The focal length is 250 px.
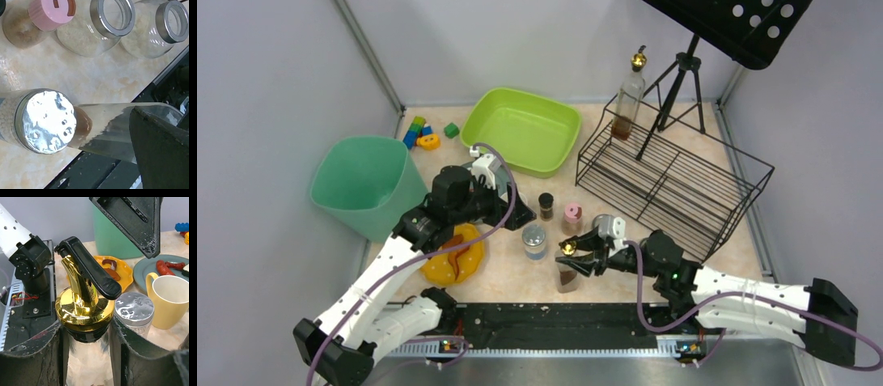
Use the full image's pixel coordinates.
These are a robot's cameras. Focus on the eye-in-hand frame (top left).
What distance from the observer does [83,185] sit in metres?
0.419

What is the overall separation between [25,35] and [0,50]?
5.0cm

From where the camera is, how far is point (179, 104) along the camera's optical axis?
22.40 inches

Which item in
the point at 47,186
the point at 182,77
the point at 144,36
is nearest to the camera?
the point at 47,186

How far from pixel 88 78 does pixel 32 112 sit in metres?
0.237

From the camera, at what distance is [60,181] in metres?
0.394

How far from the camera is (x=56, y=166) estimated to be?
0.391 metres

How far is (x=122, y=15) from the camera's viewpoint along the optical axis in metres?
0.349

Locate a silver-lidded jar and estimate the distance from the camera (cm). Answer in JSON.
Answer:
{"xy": [45, 120], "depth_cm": 21.5}

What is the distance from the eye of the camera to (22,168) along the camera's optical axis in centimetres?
35.6

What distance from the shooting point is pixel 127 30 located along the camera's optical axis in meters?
0.348

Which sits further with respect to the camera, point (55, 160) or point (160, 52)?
point (160, 52)

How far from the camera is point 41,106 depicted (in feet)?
0.700

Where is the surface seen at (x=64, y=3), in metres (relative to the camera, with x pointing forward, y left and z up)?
(0.282, 0.034, 0.104)

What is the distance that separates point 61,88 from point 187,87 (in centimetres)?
29.3

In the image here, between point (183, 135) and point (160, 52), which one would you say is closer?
point (183, 135)

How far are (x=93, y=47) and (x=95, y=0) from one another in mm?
70

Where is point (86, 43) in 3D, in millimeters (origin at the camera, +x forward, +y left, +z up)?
(363, 13, 73)
